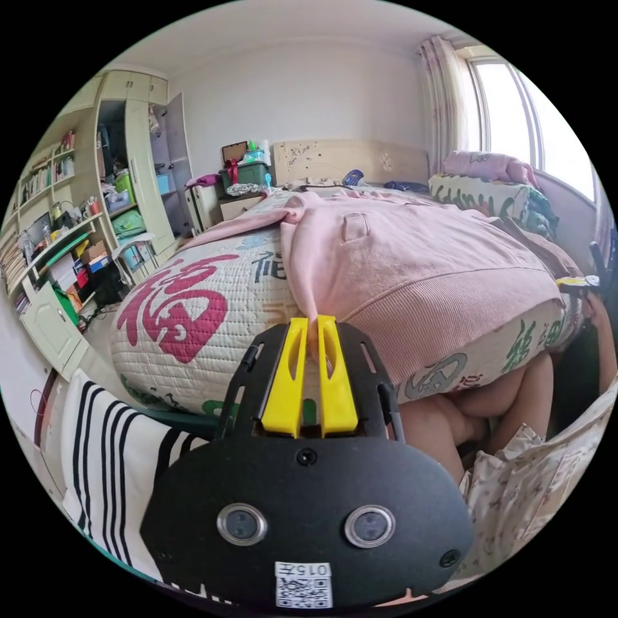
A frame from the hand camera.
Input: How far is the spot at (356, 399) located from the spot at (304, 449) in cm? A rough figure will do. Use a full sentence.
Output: A straight line from the spot at (356, 399) to the spot at (304, 449) would be 3 centimetres long.
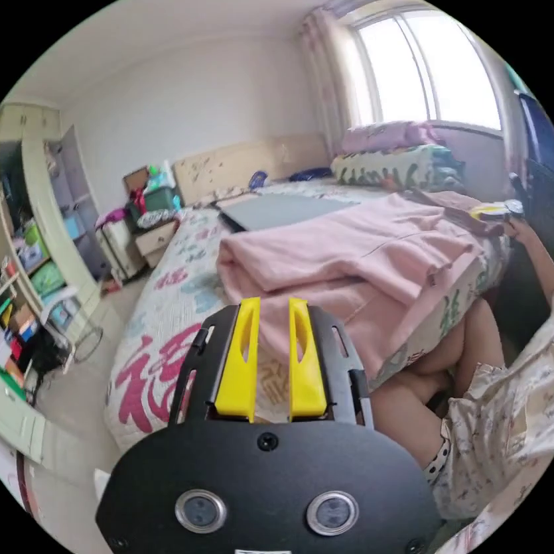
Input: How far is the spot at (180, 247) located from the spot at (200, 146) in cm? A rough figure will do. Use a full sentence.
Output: A straight line from the spot at (180, 247) to the spot at (200, 146) would be 191 centimetres long.
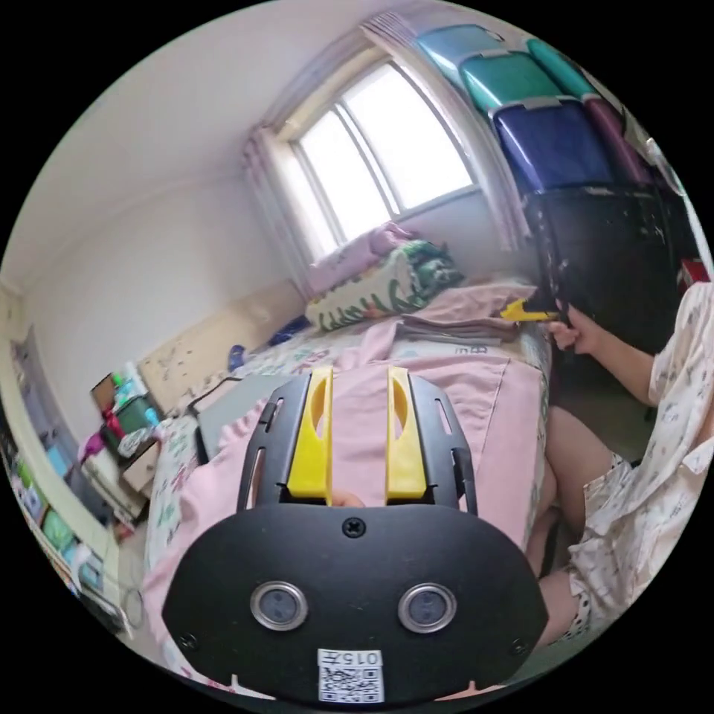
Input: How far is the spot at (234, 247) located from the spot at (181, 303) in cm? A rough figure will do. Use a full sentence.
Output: A straight line from the spot at (234, 247) to the spot at (181, 303) would be 92 centimetres long.
